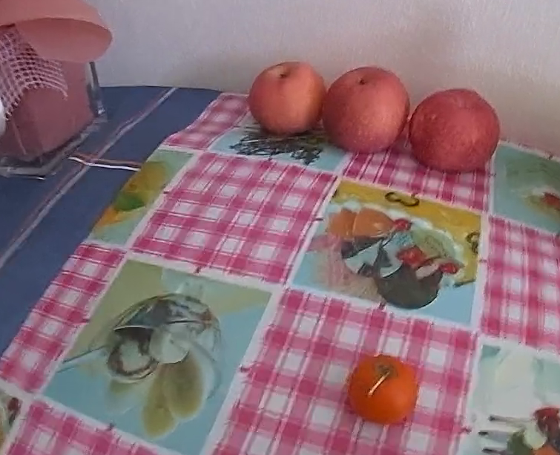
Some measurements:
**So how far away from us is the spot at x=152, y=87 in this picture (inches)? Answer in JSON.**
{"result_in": 20.7}

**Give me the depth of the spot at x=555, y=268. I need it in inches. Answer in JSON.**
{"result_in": 10.9}

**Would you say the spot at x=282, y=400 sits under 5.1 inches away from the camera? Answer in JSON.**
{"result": false}

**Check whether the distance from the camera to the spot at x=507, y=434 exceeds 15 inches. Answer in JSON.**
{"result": false}

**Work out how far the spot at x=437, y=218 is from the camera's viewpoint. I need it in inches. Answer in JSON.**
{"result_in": 12.4}

